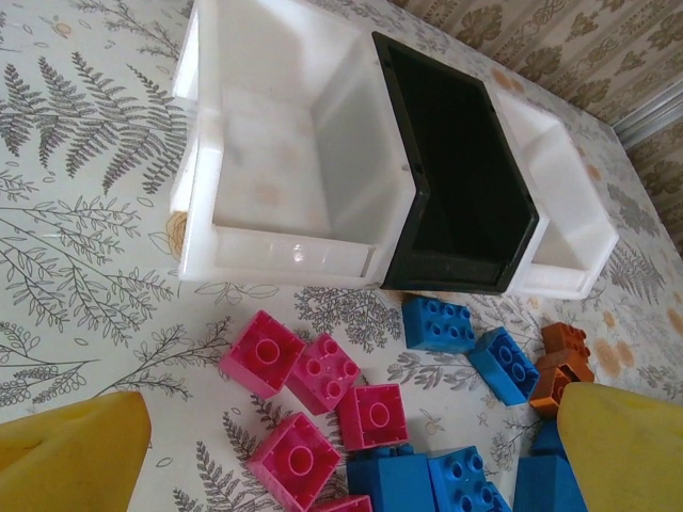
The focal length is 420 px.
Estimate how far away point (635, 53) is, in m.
0.66
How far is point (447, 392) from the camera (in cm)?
29.0
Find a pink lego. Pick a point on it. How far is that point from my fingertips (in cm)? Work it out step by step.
Where the fingertips would meet: pixel (353, 408), depth ≈ 9.4 cm
Pink lego: pixel (370, 410), depth ≈ 22.8 cm
Ahead = object depth - fingertip depth = 22.8 - 9.4 = 13.4 cm
Right of the fingertips ≈ 1.2 cm
Down from the fingertips ≈ 5.0 cm
Distance = sqrt(ahead^2 + right^2 + down^2) = sqrt(13.4^2 + 1.2^2 + 5.0^2) = 14.4 cm
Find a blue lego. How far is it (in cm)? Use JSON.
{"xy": [502, 363], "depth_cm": 30.1}
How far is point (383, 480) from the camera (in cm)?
20.4
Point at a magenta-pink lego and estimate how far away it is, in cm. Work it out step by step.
Pixel: (295, 461)
Edges: (269, 491), (324, 436)
Apparent span = sqrt((324 - 269)^2 + (491 - 436)^2) = 78 px
True span ≈ 3.5 cm
Distance from the camera = focal length * true span / apparent span = 420 * 3.5 / 78 = 18.8 cm
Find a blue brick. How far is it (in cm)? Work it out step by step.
Pixel: (438, 325)
Edges: (403, 322), (471, 329)
Apparent span = sqrt((471 - 403)^2 + (329 - 322)^2) = 68 px
True span ≈ 4.9 cm
Distance from the camera = focal length * true span / apparent span = 420 * 4.9 / 68 = 30.3 cm
